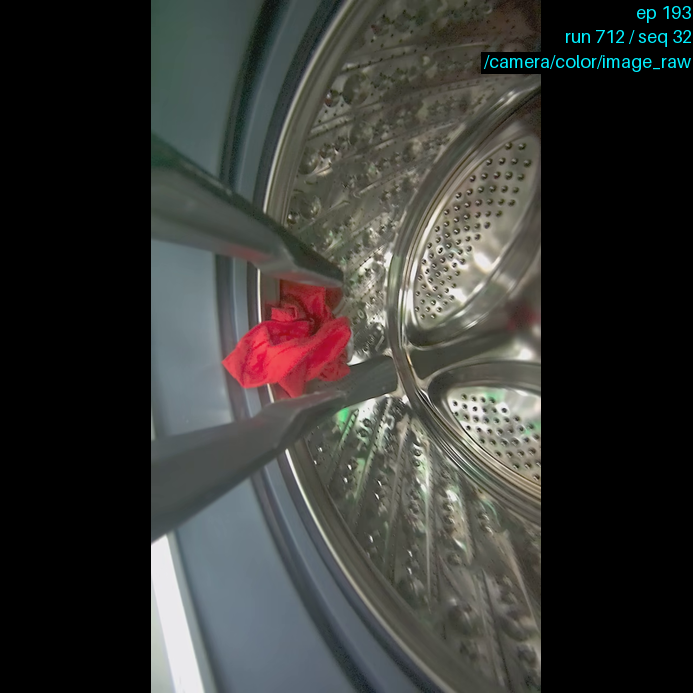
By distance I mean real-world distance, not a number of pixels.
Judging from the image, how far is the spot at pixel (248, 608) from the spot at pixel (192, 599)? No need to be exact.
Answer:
3 cm
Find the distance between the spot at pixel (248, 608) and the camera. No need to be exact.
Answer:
15 cm
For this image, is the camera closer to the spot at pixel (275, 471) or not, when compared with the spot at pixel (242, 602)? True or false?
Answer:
False
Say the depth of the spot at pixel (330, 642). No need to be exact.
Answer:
15 cm
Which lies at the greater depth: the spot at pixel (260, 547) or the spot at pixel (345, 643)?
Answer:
The spot at pixel (260, 547)
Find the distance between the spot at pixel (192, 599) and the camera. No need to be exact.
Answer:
14 cm
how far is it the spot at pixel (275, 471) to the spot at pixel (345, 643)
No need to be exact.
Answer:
11 cm
